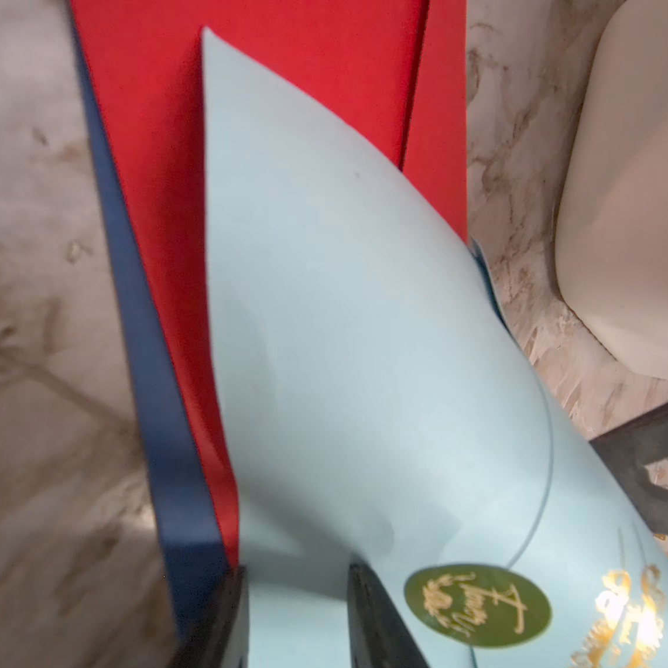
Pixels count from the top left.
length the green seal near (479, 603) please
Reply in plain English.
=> The longest side of the green seal near (479, 603) is approximately 3.1 centimeters.
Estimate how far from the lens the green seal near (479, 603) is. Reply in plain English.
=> The depth of the green seal near (479, 603) is 8.8 centimeters.
